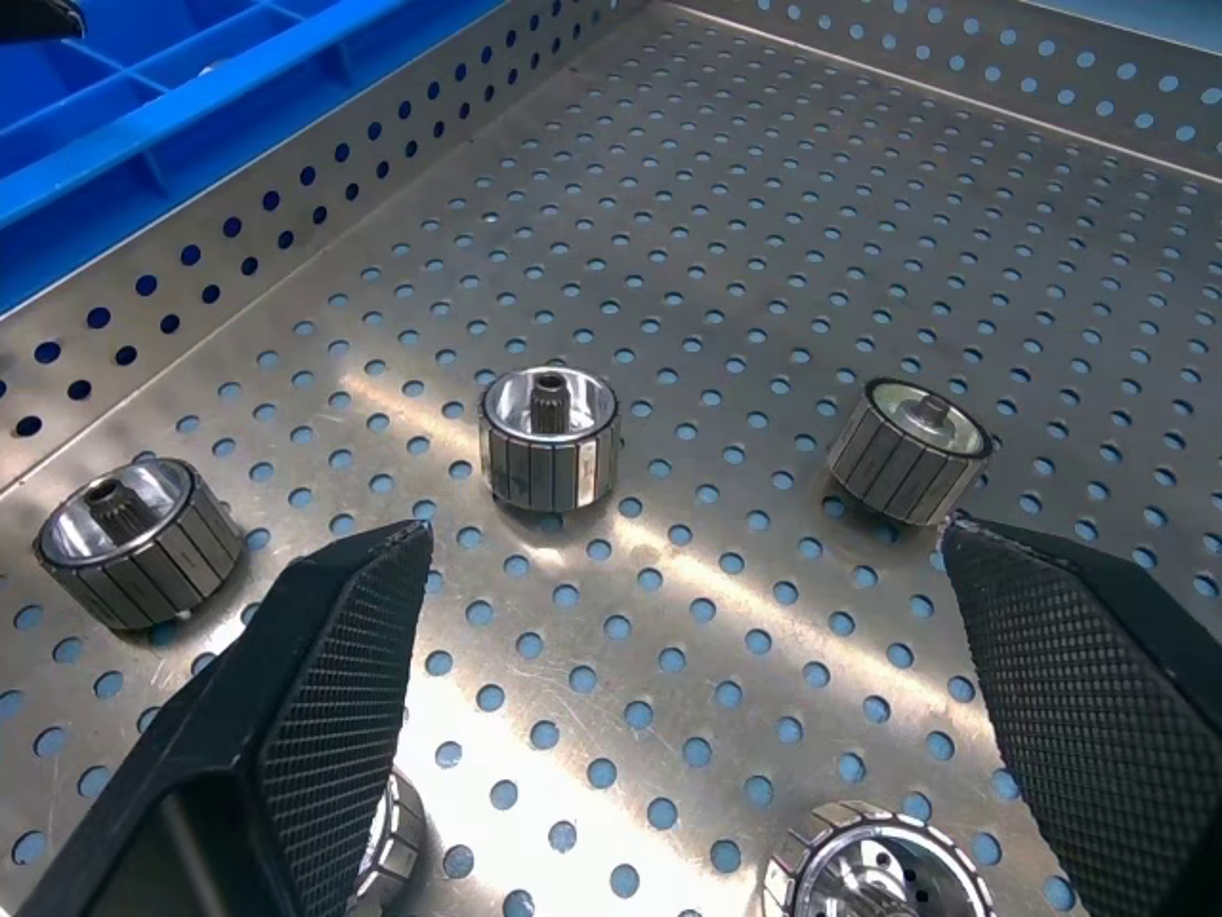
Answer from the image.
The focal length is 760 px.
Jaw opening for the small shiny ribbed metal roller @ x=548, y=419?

Approximately 36 mm.

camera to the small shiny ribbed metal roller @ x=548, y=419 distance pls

Approximately 195 mm.

